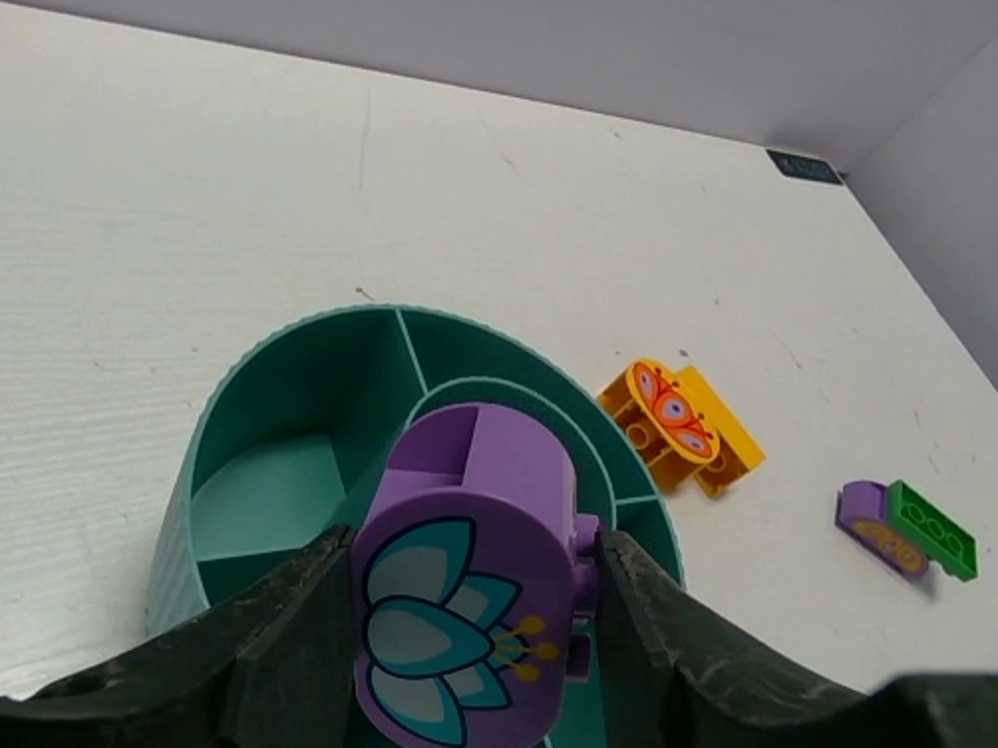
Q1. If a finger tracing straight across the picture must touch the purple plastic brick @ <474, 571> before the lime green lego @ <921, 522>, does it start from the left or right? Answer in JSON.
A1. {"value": "left"}

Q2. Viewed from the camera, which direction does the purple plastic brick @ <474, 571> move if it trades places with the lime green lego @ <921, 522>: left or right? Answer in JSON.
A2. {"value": "right"}

